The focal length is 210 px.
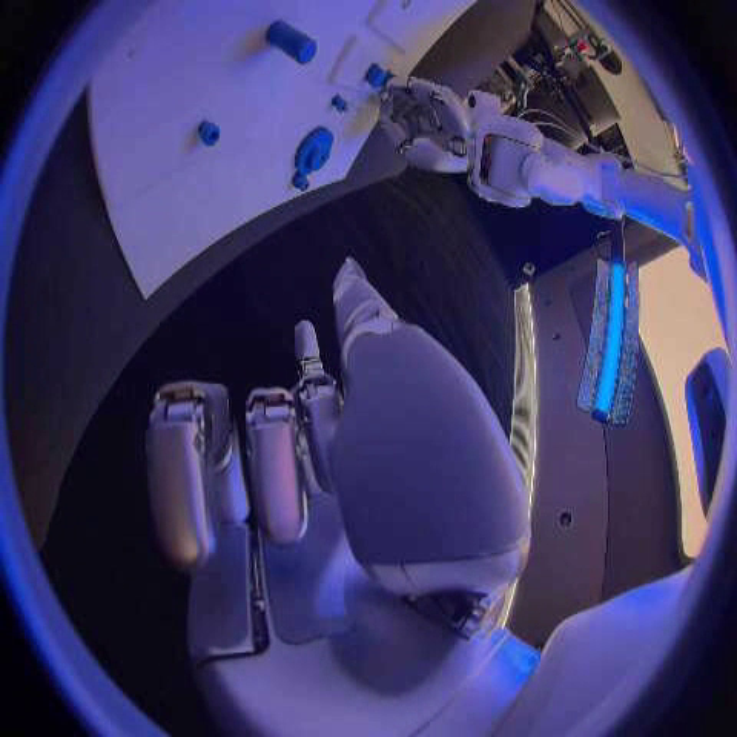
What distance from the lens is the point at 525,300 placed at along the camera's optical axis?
6.333 feet

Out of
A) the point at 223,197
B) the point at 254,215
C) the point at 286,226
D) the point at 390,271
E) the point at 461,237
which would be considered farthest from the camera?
the point at 461,237

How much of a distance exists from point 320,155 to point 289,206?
0.356ft

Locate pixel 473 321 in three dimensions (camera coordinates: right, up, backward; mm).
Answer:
(779, 259, -1317)

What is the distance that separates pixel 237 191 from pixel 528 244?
292.1cm

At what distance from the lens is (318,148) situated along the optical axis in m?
0.20

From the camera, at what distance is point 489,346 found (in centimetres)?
138.0

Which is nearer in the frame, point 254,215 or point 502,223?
point 254,215

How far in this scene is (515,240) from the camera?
191.4cm

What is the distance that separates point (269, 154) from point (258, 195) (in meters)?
0.05

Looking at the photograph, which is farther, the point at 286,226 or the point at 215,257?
the point at 286,226

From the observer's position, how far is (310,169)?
0.734 ft

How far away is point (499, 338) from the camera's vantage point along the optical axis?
5.015ft

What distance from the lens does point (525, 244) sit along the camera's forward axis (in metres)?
1.87

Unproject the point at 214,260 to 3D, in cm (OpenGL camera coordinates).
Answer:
(-21.0, 12.2, -23.4)

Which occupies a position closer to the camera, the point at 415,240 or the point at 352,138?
the point at 352,138

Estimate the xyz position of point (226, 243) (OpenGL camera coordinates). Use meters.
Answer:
(-0.197, 0.144, -0.241)

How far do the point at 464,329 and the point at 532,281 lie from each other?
70.73 inches

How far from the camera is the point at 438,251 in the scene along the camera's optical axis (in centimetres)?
128.3

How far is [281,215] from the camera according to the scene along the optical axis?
30.2 centimetres

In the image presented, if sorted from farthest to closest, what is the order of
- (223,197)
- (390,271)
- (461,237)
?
(461,237), (390,271), (223,197)

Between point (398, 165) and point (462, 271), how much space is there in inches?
43.26

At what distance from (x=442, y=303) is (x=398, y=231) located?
430 mm
